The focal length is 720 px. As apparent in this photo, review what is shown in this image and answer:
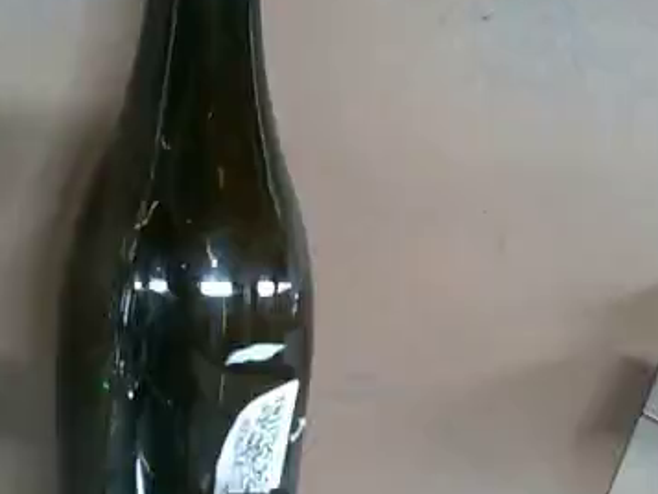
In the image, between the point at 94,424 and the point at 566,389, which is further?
the point at 566,389

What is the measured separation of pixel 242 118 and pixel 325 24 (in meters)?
0.09

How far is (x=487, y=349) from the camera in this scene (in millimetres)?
387

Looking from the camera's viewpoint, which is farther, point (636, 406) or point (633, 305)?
point (636, 406)

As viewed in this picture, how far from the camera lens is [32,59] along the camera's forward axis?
22.6 cm

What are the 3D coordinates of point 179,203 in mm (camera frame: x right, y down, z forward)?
(-42, -12, 200)

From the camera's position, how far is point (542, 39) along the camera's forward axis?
0.34 m

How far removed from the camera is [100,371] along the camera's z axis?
0.672 feet

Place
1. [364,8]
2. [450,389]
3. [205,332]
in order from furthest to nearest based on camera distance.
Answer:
[450,389]
[364,8]
[205,332]

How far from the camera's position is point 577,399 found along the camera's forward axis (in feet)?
1.46

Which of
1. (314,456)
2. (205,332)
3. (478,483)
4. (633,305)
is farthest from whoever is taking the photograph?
(633,305)

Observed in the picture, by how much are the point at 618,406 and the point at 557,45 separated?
0.803ft

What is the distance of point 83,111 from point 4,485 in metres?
0.15

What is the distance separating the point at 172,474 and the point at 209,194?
0.269 ft

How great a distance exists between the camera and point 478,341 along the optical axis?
381 millimetres

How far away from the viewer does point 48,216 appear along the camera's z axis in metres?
0.24

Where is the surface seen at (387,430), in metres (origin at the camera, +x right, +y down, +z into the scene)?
(0.030, 0.094, 0.364)

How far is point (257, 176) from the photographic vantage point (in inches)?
8.18

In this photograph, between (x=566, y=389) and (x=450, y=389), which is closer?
(x=450, y=389)

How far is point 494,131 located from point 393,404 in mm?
141

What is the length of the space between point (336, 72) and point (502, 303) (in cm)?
16.1

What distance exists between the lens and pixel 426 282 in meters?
0.35

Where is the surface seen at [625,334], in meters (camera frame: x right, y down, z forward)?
(0.181, 0.054, 0.450)
